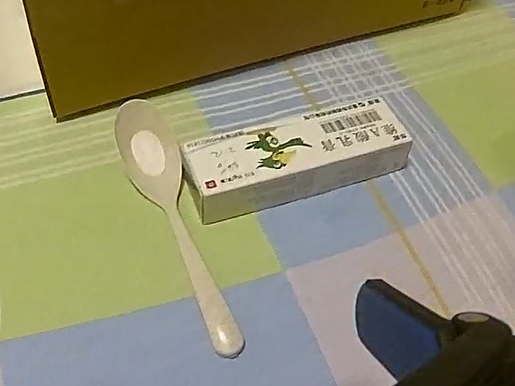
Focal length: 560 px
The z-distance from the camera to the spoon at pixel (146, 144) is 32.5 cm.
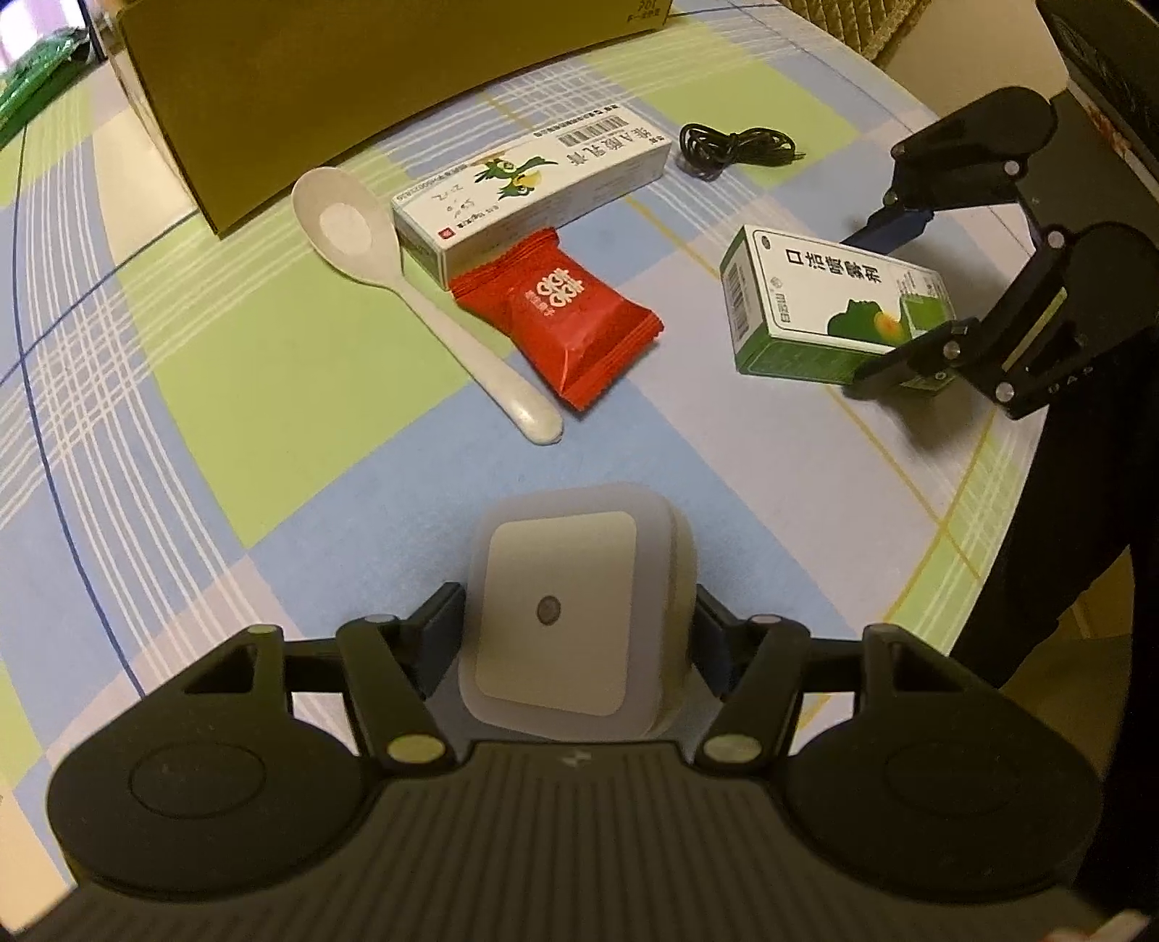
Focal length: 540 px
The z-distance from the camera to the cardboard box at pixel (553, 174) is 19.6 cm.
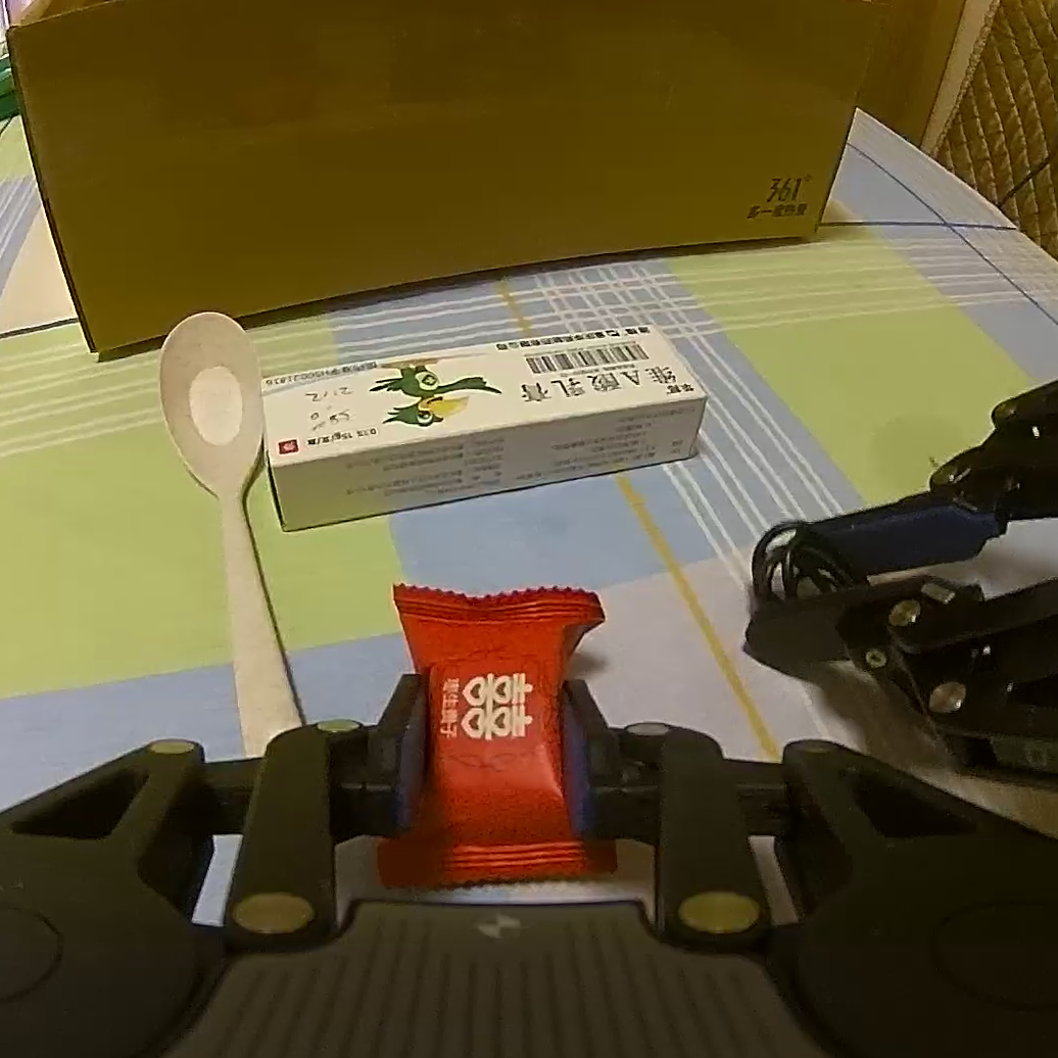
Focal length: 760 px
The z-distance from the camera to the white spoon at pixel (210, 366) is 23.4 cm.
